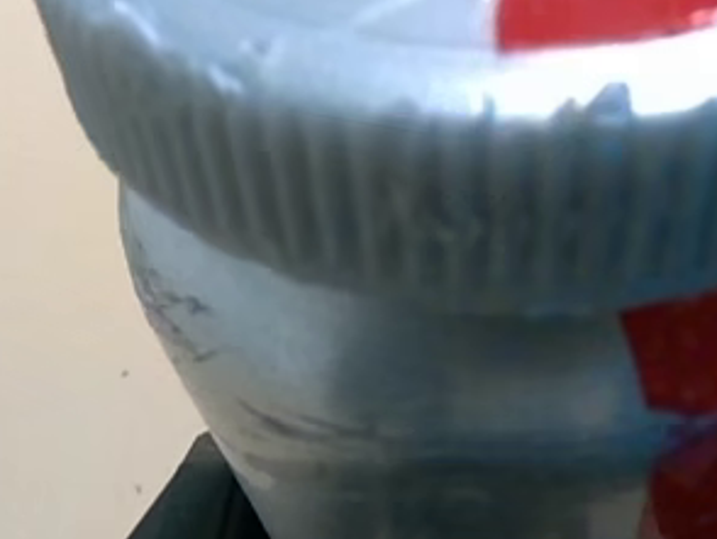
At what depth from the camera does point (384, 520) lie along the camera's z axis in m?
0.066

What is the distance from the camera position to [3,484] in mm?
241

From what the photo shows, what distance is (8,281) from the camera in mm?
304

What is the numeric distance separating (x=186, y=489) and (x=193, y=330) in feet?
0.125

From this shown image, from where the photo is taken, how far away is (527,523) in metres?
0.063

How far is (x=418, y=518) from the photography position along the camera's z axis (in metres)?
0.064

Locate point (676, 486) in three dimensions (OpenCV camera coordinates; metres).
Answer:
(0.021, 0.014, 0.061)

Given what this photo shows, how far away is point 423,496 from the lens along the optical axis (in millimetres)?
63

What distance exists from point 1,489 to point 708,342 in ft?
0.726

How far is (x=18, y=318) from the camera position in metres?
0.290

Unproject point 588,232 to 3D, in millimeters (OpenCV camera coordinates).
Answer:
(11, -2, 47)

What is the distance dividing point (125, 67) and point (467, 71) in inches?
0.69

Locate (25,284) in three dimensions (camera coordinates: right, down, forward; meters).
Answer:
(-0.101, 0.005, 0.302)

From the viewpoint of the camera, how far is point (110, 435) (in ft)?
0.828

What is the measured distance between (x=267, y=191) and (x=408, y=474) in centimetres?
2.2

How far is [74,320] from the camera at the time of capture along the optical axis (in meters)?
0.288

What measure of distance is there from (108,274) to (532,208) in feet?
0.889
